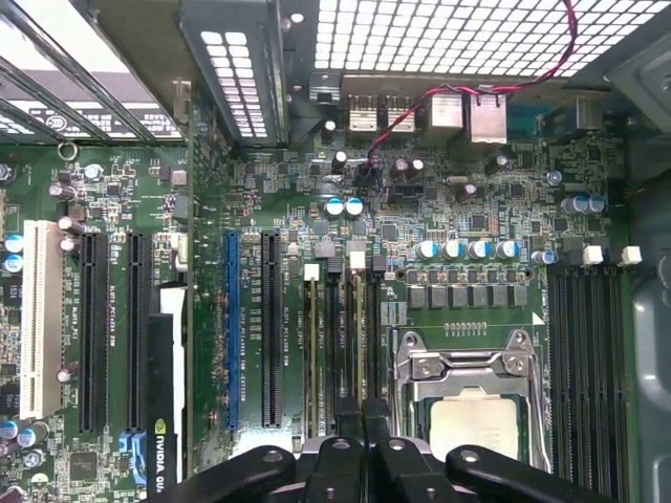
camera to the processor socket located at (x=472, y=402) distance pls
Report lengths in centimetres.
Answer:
19.8cm.
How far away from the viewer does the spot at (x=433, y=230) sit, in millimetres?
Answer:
208mm.
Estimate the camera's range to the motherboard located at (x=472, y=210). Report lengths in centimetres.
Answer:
21.0cm.
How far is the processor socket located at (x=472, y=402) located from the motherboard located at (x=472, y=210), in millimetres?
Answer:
95mm.
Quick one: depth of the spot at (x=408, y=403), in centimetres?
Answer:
20.0cm.
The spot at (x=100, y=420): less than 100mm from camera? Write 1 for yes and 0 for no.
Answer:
0
